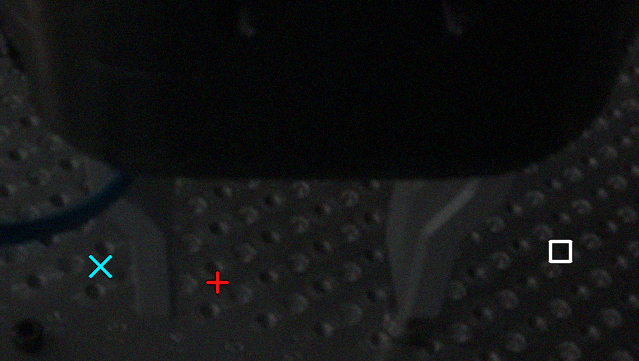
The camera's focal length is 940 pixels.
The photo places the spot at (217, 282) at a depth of 33.1 cm.
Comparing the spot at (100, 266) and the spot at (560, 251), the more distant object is the spot at (560, 251).
